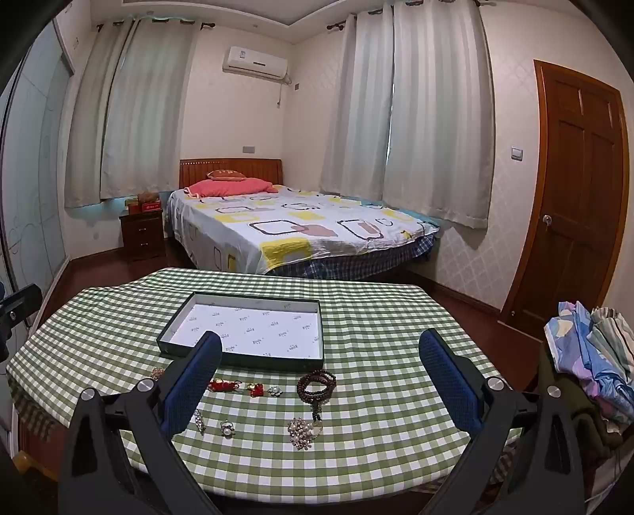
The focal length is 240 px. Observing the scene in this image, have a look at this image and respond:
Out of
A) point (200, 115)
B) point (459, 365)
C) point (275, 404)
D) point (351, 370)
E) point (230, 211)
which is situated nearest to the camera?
point (459, 365)

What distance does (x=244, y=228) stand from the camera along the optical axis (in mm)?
1018

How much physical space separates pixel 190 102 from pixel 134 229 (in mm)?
1527

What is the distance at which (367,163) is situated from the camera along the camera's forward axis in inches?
78.16

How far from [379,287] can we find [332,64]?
2.74m

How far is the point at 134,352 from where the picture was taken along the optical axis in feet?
1.22

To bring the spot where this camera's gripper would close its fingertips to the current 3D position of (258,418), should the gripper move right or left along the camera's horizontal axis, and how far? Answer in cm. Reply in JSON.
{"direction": "left", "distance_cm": 9.5}

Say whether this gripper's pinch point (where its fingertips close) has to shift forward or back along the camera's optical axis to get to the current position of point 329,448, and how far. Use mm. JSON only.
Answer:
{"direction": "forward", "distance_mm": 140}

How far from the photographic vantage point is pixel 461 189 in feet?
4.81

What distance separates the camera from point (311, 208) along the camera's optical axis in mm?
1671

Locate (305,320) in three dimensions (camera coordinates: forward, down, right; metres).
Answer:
(0.566, 0.130, -0.035)

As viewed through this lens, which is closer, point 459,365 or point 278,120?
point 459,365

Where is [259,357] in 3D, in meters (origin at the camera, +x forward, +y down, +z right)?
(0.392, 0.158, -0.106)

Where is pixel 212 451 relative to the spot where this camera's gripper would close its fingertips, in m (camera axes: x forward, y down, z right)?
(0.107, 0.219, -0.150)

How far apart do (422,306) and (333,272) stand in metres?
0.50

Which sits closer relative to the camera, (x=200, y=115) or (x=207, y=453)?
(x=207, y=453)

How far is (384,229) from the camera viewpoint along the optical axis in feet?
4.74

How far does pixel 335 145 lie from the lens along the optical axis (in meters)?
2.23

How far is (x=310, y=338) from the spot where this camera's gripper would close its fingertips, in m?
0.39

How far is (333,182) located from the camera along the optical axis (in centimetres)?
236.2

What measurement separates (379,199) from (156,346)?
2.03 m

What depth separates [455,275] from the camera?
170.8 cm

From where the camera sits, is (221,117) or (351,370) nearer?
(351,370)

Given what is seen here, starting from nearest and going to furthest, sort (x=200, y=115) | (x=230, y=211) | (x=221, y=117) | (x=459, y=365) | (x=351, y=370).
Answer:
(x=459, y=365), (x=351, y=370), (x=230, y=211), (x=200, y=115), (x=221, y=117)

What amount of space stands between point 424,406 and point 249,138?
3167 millimetres

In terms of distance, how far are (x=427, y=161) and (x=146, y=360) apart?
1.93 meters

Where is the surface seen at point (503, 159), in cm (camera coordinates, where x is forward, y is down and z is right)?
(123.4, -75.1, 128.6)
